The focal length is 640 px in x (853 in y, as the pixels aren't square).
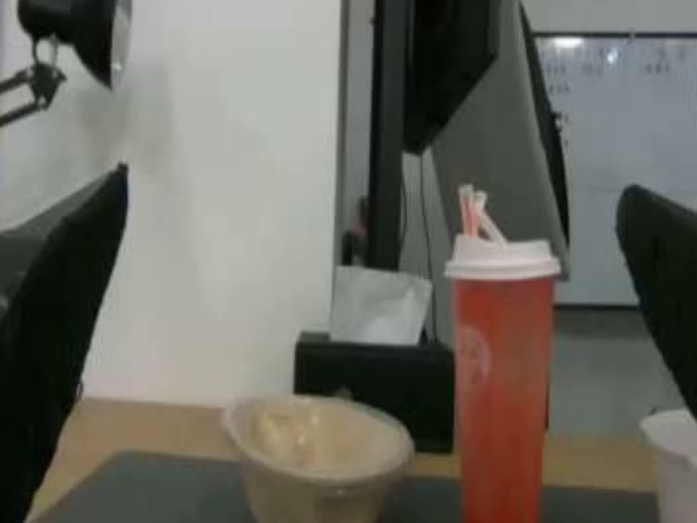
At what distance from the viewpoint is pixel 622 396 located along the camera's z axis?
3253 mm

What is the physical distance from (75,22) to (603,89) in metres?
2.69

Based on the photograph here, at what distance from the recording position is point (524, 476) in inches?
19.62

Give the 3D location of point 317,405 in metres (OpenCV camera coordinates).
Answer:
(-0.030, 0.105, 0.631)

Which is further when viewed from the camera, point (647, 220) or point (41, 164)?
point (41, 164)

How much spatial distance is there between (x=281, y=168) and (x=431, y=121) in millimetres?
419

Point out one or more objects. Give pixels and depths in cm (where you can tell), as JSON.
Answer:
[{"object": "black tissue box", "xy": [375, 378], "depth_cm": 80.3}, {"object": "beige lidded bowl", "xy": [317, 475]}, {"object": "red drink cup", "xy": [502, 388], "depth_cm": 49.1}]

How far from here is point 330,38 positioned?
94.9cm

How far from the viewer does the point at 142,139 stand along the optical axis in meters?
0.96

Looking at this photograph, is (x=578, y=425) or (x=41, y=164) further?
(x=578, y=425)

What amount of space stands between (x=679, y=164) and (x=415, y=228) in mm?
1223

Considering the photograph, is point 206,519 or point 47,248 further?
point 206,519

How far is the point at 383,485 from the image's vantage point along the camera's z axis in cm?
46.7

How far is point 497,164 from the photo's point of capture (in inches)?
80.33

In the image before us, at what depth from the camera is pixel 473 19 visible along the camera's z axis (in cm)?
93.2

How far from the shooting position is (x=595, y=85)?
2.95 metres

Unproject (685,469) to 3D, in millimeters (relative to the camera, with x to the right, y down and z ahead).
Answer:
(217, 100, 421)

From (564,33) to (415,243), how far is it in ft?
3.38
